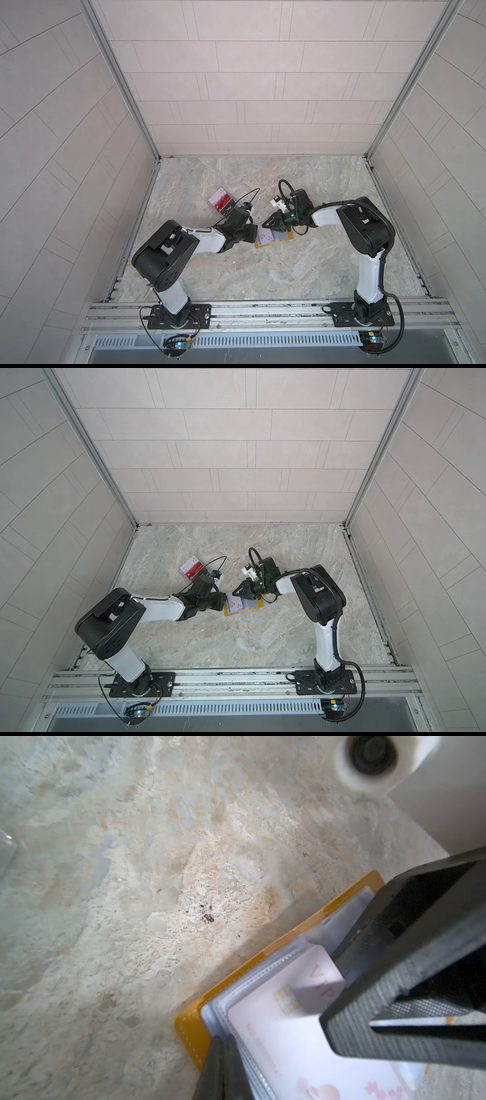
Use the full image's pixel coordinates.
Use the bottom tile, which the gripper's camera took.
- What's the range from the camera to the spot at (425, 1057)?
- 7.4 centimetres
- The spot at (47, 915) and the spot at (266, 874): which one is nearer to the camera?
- the spot at (47, 915)
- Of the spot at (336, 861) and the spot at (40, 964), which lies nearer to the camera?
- the spot at (40, 964)
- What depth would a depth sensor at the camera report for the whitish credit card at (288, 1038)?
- 9.0 centimetres
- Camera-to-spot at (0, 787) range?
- 8.5 centimetres
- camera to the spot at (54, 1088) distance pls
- 6.8 centimetres
